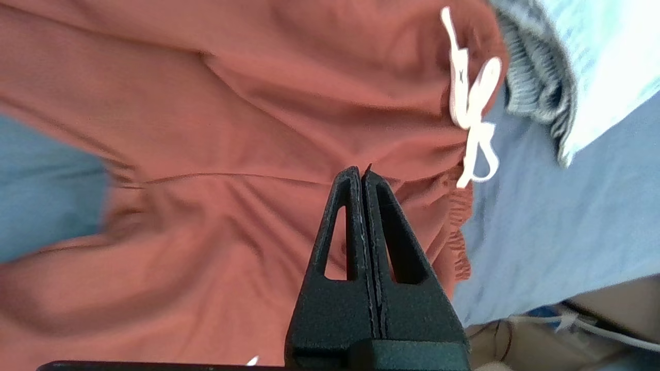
### Is the surface at [411, 46] farther from the camera than the surface at [149, 310]?
Options: No | Yes
Yes

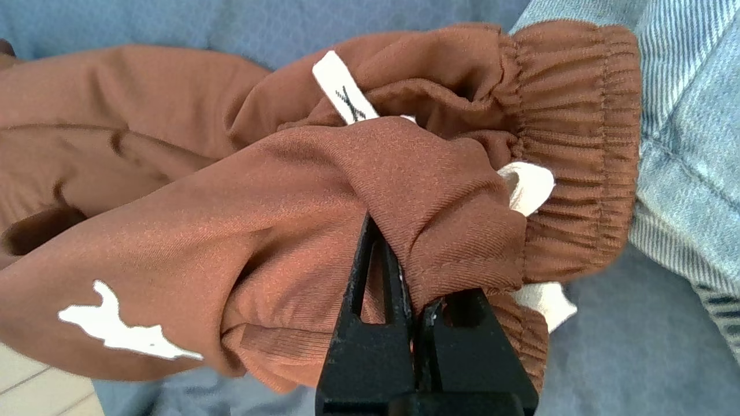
### Is the surface at [320, 25] farther from the camera than the surface at [706, 133]?
Options: No | Yes
Yes

